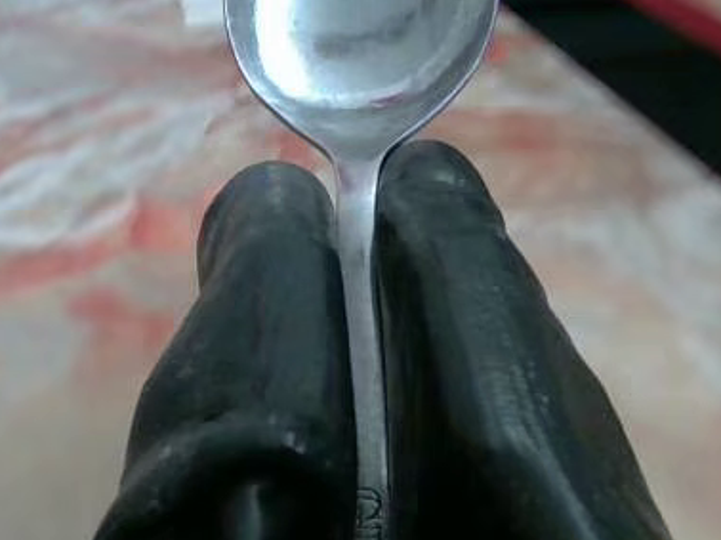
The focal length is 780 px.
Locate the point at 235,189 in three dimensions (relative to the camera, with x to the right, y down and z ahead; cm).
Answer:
(-1.5, -0.9, 9.0)

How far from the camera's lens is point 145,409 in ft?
0.273

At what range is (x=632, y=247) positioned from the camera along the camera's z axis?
0.303m

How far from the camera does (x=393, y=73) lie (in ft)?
0.376

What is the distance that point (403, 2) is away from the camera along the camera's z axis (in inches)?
4.51

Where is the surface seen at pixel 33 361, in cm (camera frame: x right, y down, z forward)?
(-10.2, 2.9, 23.6)

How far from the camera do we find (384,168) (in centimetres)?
9.7

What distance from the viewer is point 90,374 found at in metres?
0.229

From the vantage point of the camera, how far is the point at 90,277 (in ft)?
0.896

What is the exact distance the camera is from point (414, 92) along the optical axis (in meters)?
0.113

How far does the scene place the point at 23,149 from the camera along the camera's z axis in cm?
36.3
